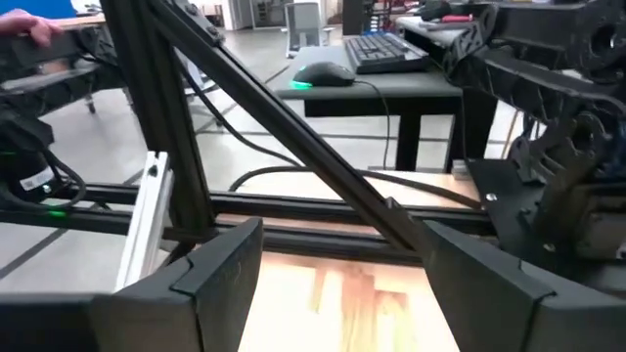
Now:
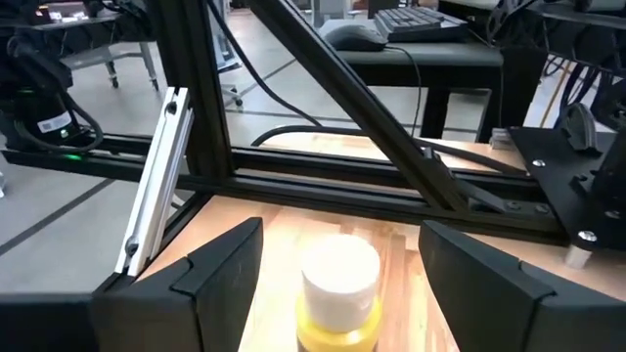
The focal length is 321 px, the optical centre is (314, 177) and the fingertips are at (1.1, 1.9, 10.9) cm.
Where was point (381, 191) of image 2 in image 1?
[350, 234]
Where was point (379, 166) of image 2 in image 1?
[348, 208]
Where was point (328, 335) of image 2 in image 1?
out of view
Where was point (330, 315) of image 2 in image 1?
out of view
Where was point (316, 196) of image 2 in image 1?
[293, 241]
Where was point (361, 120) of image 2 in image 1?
[320, 172]
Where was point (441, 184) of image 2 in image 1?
[401, 227]
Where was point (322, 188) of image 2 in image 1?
[298, 234]
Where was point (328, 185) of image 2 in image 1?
[304, 230]
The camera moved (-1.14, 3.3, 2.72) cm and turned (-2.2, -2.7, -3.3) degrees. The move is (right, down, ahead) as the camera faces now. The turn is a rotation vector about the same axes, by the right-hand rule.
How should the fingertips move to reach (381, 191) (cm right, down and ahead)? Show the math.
Match in image 1: (350, 234)
Lens distortion: small
Corrected for the turn = (350, 234) rotated by (2.2, 2.7, 3.3) degrees = (362, 224)
Parallax in y = 224 - 191 = 33 px
Pixels from centre = 224 - 177 = 47 px
Depth = (focal length * move down - pixels from centre * move ahead) / parallax = (321 * 3.3 - 47 * 2.72) / 33 = (1059.3 - 127.84) / 33 = 931.46 / 33 = 28.2 cm
Right of the camera = (x - centre x) * depth / focal length = (381 - 314) * 28.2 / 321 = 5.9 cm
Down from the camera = (y - centre y) * depth / focal length = (191 - 177) * 28.2 / 321 = 1.2 cm
From the fingertips = (right, down, depth) - fingertips = (5.9, 1.2, 28.2) - (1.1, 1.9, 10.9) = (4.8, -0.7, 17.3) cm
Would the fingertips close on that exact spot? no
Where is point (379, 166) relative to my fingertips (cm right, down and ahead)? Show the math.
Match in image 1: (348, 208)
Lens distortion: small
Corrected for the turn = (348, 208) rotated by (2.2, 2.7, 3.3) degrees = (362, 198)
Parallax in y = 198 - 166 = 32 px
Pixels from centre = 198 - 177 = 21 px
Depth = (focal length * move down - pixels from centre * move ahead) / parallax = (321 * 3.3 - 21 * 2.72) / 32 = (1059.3 - 57.12) / 32 = 1002.18 / 32 = 31.3 cm
Right of the camera = (x - centre x) * depth / focal length = (379 - 314) * 31.3 / 321 = 6.3 cm
Down from the camera = (y - centre y) * depth / focal length = (166 - 177) * 31.3 / 321 = -1.1 cm
From the fingertips = (right, down, depth) - fingertips = (6.3, -1.1, 31.3) - (1.1, 1.9, 10.9) = (5.2, -3.0, 20.4) cm
Would the fingertips close on that exact spot? no
